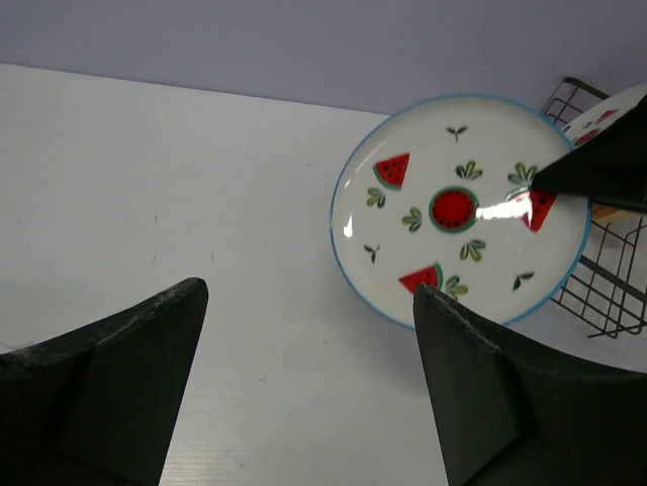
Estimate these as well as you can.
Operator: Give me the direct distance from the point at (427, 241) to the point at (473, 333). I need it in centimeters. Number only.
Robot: 24
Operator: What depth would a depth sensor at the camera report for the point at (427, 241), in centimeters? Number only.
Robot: 33
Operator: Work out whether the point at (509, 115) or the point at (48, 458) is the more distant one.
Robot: point at (509, 115)
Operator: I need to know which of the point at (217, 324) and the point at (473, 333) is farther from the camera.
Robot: point at (217, 324)
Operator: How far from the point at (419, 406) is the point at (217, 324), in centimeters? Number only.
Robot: 22
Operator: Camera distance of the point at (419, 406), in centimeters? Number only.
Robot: 40
